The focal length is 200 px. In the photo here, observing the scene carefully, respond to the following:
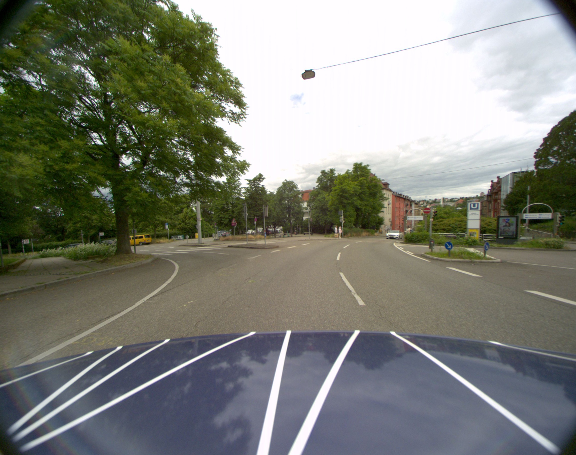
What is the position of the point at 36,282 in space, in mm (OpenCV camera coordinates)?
(-7616, 1570, 6094)

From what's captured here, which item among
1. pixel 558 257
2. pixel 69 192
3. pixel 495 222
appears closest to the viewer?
pixel 69 192

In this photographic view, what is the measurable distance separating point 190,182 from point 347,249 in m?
11.1

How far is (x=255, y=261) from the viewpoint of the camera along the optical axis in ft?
33.1

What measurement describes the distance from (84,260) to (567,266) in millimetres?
26790

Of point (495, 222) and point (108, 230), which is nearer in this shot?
point (495, 222)

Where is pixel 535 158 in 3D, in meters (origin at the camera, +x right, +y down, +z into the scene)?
(42.05, -12.10, 34.57)

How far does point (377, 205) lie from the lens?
35098mm

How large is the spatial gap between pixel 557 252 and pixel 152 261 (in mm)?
24771

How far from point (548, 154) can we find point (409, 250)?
38183 millimetres

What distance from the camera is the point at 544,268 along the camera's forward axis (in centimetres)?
815

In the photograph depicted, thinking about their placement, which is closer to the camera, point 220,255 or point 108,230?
point 220,255

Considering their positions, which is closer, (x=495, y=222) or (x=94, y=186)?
(x=94, y=186)

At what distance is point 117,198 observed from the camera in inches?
322

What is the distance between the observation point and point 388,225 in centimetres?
5712

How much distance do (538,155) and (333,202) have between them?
34330mm

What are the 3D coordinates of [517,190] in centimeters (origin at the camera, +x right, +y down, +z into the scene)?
(5887, -1022, 5217)

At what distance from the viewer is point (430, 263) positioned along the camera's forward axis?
30.8 ft

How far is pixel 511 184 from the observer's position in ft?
198

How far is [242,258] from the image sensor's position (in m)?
11.4

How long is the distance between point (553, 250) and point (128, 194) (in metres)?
26.0

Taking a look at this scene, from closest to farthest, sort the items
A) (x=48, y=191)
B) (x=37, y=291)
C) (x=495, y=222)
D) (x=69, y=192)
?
(x=37, y=291), (x=48, y=191), (x=69, y=192), (x=495, y=222)

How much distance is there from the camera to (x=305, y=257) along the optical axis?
11734 mm
